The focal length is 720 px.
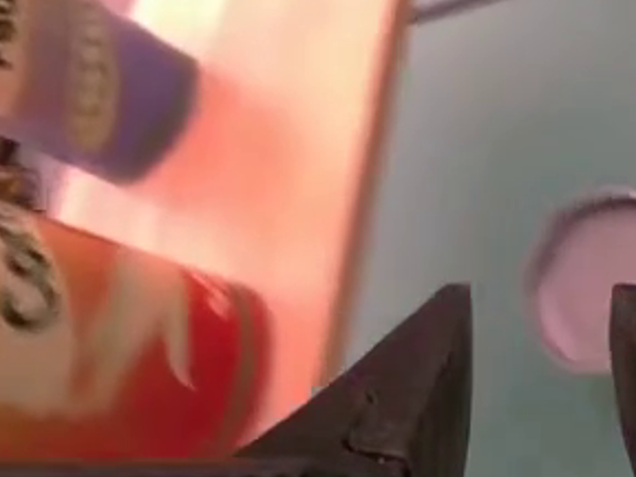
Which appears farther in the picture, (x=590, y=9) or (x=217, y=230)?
(x=590, y=9)

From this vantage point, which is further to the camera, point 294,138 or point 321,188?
point 294,138

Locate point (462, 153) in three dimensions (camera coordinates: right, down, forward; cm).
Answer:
(8.2, -4.8, 40.0)

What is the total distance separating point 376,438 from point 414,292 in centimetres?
33.0

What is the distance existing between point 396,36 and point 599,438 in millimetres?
185

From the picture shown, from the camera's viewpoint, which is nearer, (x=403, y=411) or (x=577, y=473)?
(x=403, y=411)

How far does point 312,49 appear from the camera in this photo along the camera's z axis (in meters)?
0.275

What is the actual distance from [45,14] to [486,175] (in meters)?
0.219

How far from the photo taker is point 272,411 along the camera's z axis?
220 mm

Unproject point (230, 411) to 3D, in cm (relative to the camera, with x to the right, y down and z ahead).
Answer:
(-2.4, 5.0, 22.2)

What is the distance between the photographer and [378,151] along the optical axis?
0.238 m

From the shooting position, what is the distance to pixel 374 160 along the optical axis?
0.237 m

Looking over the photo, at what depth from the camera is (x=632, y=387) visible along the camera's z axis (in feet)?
0.284

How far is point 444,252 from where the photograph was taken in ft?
1.259

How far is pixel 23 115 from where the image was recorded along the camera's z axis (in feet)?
0.957

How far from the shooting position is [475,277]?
364 millimetres

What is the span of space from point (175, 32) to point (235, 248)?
0.480 feet

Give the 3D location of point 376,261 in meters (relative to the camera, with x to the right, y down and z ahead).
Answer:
(0.035, 0.013, 0.417)

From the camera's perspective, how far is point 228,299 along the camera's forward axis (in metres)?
0.236

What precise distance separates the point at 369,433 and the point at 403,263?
1.120ft

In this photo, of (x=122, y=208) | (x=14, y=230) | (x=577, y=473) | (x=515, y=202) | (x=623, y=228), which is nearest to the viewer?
(x=14, y=230)

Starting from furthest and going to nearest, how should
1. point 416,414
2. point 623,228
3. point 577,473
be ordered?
1. point 577,473
2. point 623,228
3. point 416,414

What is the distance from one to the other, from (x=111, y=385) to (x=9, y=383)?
0.024 m
